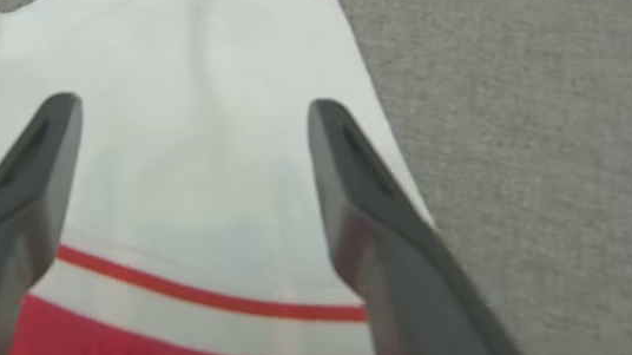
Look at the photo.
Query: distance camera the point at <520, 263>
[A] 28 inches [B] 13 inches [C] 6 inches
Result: C
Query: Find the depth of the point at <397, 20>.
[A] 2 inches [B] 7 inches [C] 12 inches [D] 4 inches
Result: B
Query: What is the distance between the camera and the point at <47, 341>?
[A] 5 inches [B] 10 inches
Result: A
